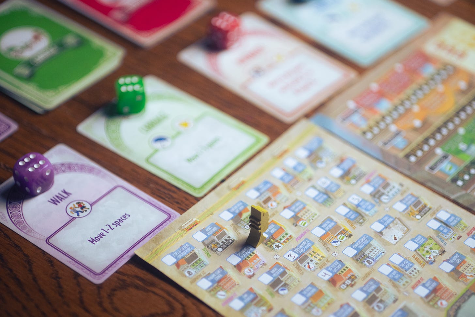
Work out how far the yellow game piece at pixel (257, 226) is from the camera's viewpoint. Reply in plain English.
I'd estimate 41.9 cm.

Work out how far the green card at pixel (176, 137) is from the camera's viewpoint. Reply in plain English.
I'd estimate 47.9 cm.

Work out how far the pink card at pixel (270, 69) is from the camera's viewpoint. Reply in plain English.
I'd estimate 51.8 cm.

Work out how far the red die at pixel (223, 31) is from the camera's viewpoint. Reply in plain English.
I'd estimate 51.5 cm.

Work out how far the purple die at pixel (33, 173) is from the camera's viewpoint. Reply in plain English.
I'd estimate 43.4 cm.

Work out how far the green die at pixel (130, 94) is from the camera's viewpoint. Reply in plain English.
I'd estimate 47.6 cm.

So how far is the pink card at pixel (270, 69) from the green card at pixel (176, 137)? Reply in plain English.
I'd say 7.8 cm.

